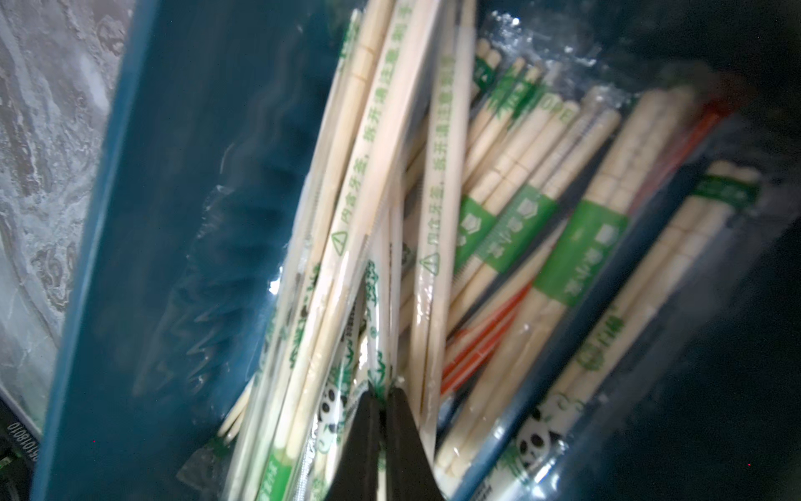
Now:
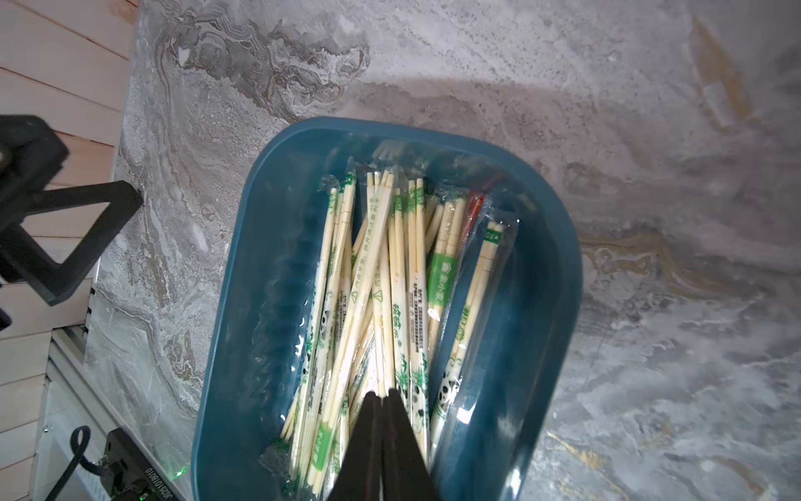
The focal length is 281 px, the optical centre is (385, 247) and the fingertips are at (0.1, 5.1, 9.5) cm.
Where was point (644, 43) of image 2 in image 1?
out of view
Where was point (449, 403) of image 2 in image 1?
[542, 464]
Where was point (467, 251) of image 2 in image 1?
[646, 213]
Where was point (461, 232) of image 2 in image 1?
[657, 167]
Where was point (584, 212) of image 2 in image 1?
out of view
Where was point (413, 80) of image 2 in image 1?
out of view
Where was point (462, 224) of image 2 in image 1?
[665, 151]
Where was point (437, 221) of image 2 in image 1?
[607, 137]
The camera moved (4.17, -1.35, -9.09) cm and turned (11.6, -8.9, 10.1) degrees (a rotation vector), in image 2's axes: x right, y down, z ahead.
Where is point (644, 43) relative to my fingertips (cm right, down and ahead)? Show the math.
In image 1: out of view, so can't triangulate
Depth ≈ 13.6 cm
Right of the camera ≈ 12.7 cm
Down from the camera ≈ -9.2 cm
Offset = (right, down, depth) − fingertips = (12.7, -9.2, 13.6) − (0.1, 5.1, 9.5) = (12.6, -14.3, 4.1) cm
Would closing now pinch that exact spot? no
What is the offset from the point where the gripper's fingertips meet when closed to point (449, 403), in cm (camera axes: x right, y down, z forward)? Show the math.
In image 1: (542, 464)
Lens distortion: small
With the camera's turn undone = (542, 464) rotated by (-11.6, 8.9, -10.1) degrees = (708, 565)
Shift in x = 708 − 449 = 259 px
Pixels from centre = 708 − 385 = 323 px
Depth = (focal length × move right − pixels from centre × move ahead) ÷ shift = (281 × 4.17 − 323 × (-9.09)) ÷ 259 = (1171.77 − (-2936.07)) ÷ 259 = 4107.84 ÷ 259 = 15.9 cm
Right of the camera ≈ 3.6 cm
Down from the camera ≈ 8.3 cm
Offset = (right, down, depth) − fingertips = (3.6, 8.3, 15.9) − (0.1, 5.1, 9.5) = (3.5, 3.2, 6.4) cm
Would closing now pinch that exact spot? no
